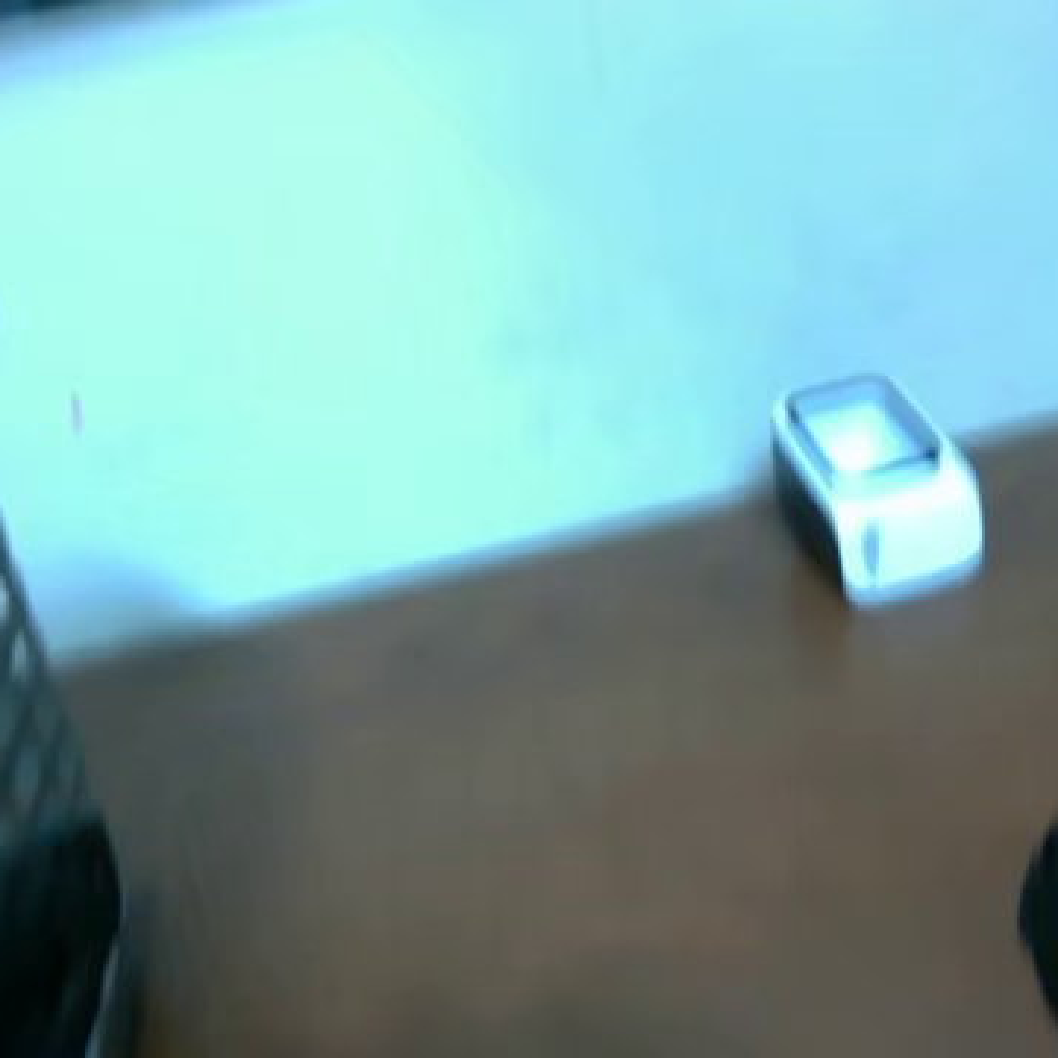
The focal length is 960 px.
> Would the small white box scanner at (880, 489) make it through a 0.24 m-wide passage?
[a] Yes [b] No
[a] Yes
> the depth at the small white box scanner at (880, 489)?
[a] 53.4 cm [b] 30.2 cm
[a] 53.4 cm
